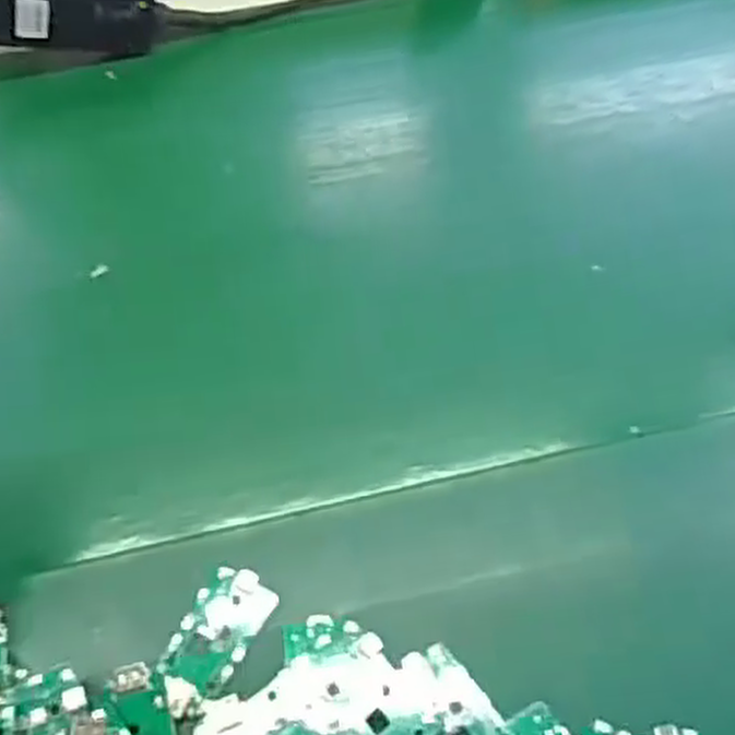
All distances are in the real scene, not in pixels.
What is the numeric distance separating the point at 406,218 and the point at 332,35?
163 mm

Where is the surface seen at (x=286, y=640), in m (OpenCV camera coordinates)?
(-0.036, 0.117, 0.392)

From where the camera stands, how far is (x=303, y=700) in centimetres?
38.0

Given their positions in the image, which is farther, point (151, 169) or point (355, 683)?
point (151, 169)

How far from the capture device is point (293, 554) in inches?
16.16

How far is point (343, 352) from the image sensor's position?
0.762 meters

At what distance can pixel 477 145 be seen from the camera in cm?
73.1

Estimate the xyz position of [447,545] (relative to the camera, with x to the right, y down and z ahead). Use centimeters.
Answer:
(3.6, 8.0, 41.5)

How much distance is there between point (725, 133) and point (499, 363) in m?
0.253

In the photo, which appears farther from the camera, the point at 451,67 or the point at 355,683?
the point at 451,67

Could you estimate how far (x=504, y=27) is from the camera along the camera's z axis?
2.314ft

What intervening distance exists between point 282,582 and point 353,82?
17.53 inches

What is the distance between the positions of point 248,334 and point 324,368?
73 mm

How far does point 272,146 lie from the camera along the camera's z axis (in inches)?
27.81

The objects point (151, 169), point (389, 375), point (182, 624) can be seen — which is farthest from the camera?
point (389, 375)

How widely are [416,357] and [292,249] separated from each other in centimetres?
14.2

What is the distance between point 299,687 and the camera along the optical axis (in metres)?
0.383

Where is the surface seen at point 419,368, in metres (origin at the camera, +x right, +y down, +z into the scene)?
(0.044, -0.001, 0.758)

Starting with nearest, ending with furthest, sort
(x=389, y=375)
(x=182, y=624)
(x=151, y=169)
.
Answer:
(x=182, y=624) → (x=151, y=169) → (x=389, y=375)

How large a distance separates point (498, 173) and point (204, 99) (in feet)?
0.806

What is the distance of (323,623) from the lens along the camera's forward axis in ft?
1.304

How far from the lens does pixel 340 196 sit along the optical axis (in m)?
0.733
